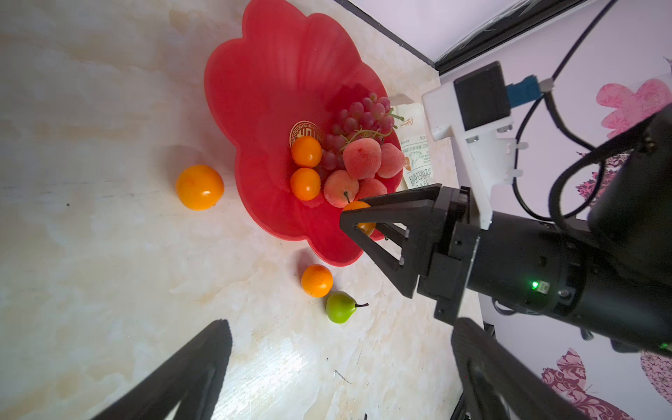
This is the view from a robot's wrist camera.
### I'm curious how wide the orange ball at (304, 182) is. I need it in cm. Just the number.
3.1

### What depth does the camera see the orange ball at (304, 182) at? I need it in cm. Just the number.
23.8

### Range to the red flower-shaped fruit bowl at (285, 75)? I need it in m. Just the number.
0.258

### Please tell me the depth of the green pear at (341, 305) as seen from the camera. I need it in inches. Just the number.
10.1

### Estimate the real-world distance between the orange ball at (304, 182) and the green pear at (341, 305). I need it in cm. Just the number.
13.0

